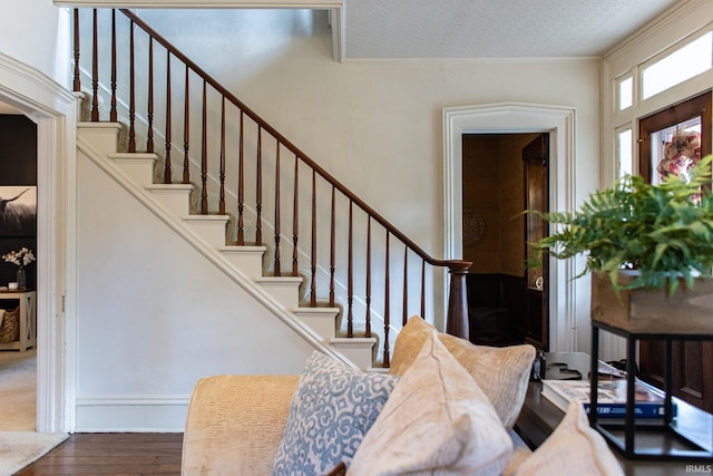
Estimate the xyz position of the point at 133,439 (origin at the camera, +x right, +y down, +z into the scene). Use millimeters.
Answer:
(-1405, 1268, 2846)

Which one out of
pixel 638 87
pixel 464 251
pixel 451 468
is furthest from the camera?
pixel 464 251

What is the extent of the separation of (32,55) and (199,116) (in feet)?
4.35

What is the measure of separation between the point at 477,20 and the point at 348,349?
2372 millimetres

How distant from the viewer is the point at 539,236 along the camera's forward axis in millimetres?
4164

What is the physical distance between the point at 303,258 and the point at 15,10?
239 cm

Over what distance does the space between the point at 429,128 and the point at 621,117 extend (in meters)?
1.45

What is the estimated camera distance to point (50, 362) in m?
2.81

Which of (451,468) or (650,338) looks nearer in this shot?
(451,468)

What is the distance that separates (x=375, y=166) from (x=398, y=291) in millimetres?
1058

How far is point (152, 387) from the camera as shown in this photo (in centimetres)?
299

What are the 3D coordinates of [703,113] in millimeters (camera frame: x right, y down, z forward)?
(2067, -743, 2695)

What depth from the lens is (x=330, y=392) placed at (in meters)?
1.18

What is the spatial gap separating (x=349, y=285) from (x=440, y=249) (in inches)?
42.7

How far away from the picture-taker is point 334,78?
3.75 metres

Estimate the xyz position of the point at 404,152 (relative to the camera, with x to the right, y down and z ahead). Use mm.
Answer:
(404, -715, 3770)

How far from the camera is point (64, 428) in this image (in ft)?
9.44

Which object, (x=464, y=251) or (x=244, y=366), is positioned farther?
(x=464, y=251)

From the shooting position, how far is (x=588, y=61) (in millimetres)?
3688

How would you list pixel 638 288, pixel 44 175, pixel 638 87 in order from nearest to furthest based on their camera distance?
1. pixel 638 288
2. pixel 44 175
3. pixel 638 87

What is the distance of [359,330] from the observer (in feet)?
10.6

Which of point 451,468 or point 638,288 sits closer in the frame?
point 451,468

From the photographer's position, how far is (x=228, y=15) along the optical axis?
378 cm
